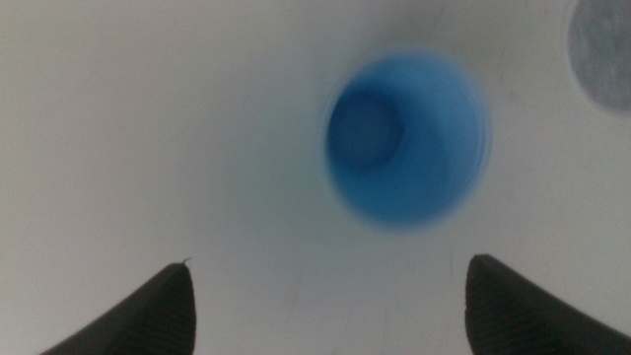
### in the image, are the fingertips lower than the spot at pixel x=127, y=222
yes

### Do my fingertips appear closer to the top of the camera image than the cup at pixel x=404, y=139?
no

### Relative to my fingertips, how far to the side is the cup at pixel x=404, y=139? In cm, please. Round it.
right by 4 centimetres

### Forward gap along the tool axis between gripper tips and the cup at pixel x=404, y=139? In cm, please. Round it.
13 centimetres

